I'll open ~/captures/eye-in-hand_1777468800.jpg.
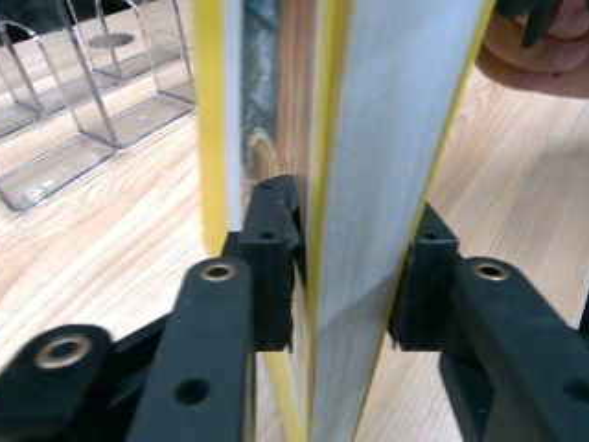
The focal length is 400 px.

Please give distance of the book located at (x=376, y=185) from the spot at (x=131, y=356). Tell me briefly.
Close to 51 mm.
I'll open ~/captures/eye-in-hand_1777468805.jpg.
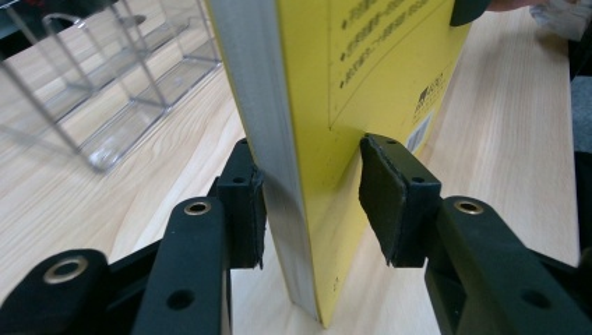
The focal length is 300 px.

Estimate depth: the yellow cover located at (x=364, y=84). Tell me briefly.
The camera is 85 mm from the yellow cover located at (x=364, y=84).
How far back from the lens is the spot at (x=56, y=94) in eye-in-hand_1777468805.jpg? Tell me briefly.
It's roughly 312 mm from the lens.
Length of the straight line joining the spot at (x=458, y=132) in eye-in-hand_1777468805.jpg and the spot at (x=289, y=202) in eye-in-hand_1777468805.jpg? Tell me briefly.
My estimate is 187 mm.
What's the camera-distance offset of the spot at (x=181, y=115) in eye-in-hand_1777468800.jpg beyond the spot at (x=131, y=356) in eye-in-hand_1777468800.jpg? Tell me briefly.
The spot at (x=181, y=115) in eye-in-hand_1777468800.jpg is 270 mm farther back.
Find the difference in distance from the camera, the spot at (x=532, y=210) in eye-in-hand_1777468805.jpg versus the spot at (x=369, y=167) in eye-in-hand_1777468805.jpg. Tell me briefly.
81 mm, approximately.
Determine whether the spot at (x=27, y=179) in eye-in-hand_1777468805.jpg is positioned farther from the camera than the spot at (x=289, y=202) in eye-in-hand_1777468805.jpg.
yes
